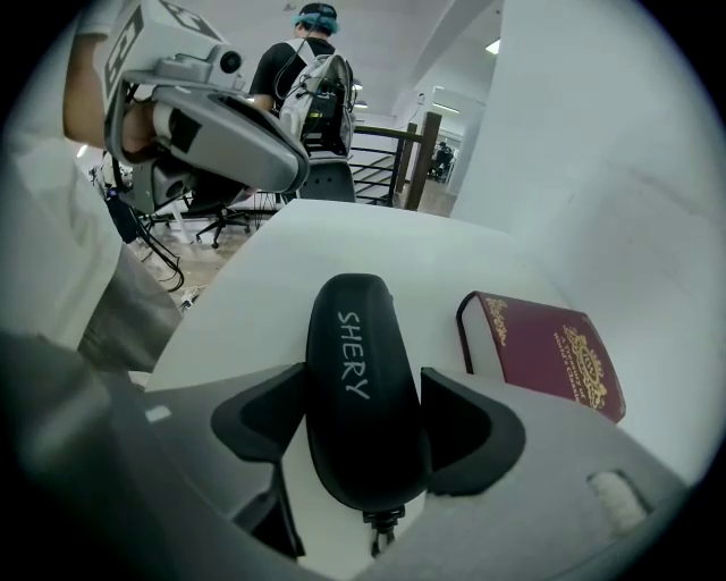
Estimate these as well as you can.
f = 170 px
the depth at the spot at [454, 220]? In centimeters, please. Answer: 37.5 cm
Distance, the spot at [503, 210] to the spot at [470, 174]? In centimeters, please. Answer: 29.0 cm
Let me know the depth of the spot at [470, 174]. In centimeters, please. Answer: 57.7 cm
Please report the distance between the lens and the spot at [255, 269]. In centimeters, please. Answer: 19.4 cm
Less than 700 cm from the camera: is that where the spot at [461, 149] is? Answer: yep
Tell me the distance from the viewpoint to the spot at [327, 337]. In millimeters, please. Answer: 106 mm
